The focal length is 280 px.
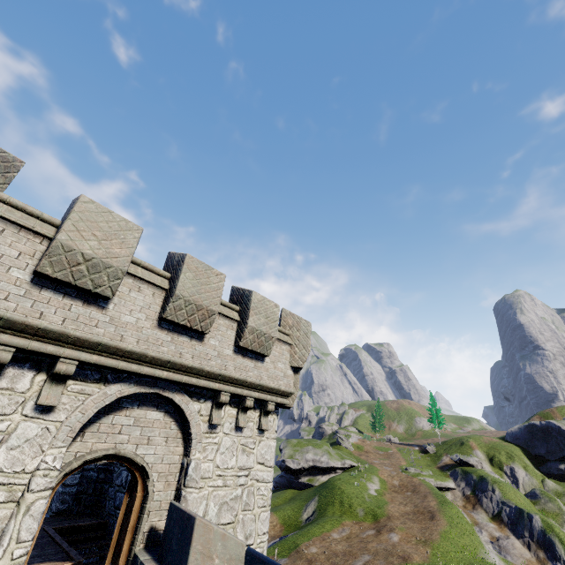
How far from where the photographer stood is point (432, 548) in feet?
89.0

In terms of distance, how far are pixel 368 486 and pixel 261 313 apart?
43.7m

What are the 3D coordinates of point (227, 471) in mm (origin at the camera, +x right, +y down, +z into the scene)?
(-1554, 5334, 7957)

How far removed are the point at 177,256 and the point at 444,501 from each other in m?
45.7

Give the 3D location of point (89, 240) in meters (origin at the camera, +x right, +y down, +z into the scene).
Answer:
(-3.92, -0.85, 5.73)

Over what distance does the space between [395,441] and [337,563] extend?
48.7 meters

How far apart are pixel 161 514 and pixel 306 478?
49.7 meters

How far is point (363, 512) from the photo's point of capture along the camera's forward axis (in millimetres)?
34531

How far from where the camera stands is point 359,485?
1572 inches

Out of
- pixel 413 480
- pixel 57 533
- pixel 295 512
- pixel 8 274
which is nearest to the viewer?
pixel 8 274

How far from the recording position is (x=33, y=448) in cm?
511

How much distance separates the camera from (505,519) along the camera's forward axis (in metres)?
35.9

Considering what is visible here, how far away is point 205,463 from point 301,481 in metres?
49.6

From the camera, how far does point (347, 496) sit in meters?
37.0

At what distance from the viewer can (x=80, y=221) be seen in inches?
224

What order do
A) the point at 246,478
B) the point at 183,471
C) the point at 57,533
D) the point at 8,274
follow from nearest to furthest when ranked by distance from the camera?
the point at 8,274 → the point at 183,471 → the point at 246,478 → the point at 57,533

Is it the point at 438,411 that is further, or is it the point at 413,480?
the point at 438,411

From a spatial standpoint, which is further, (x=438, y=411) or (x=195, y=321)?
(x=438, y=411)

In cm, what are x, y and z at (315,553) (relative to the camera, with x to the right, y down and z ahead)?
(319, 2617, 2723)

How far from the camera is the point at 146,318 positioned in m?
6.76

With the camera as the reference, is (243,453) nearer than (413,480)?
Yes

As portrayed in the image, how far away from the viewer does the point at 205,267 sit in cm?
784

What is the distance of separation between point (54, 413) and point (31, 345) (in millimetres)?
1432
